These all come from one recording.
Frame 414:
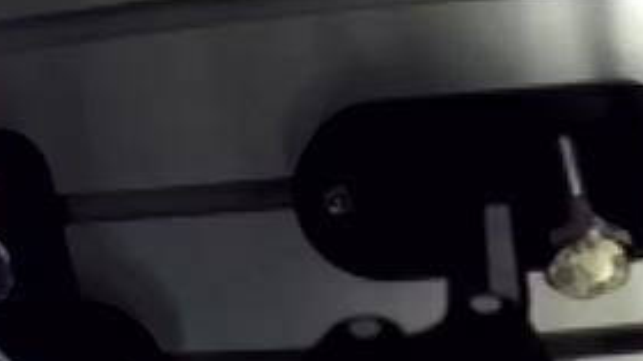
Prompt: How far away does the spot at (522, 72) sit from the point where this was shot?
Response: About 210 millimetres from the camera.

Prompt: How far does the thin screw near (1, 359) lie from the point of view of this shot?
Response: Somewhere near 243 millimetres.

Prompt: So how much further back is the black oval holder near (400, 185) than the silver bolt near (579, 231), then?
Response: The black oval holder near (400, 185) is farther by 38 millimetres.

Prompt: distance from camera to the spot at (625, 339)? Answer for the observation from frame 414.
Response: About 233 millimetres.

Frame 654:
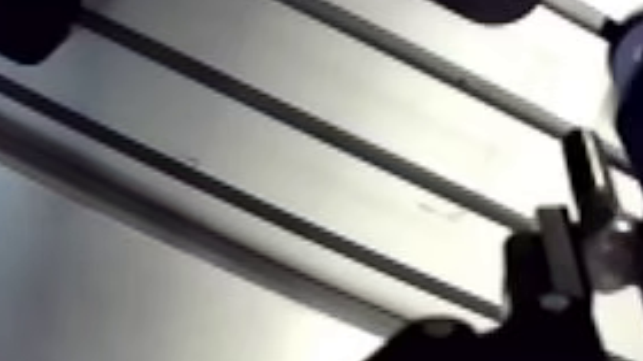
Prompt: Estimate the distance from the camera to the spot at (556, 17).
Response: The depth is 354 millimetres.

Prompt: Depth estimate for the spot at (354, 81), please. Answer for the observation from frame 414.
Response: 217 millimetres, roughly.

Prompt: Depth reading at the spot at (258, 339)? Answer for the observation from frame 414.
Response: The depth is 244 millimetres.

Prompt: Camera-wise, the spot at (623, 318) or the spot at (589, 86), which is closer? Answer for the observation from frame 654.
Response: It's the spot at (589, 86).

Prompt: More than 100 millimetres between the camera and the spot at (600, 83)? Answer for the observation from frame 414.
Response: Yes.

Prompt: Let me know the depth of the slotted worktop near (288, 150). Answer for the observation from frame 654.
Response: It's 397 millimetres away.

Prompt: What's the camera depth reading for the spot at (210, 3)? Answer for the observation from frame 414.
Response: I'd estimate 223 millimetres.

